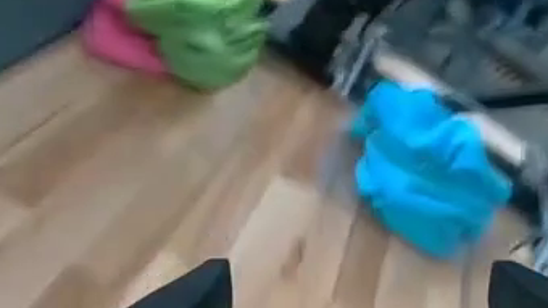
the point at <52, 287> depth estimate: 0.345 m
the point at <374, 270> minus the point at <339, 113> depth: -0.152 m
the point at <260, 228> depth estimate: 0.457 m
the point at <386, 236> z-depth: 0.520 m
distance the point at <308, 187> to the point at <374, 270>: 0.104 m
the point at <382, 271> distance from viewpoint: 0.483 m
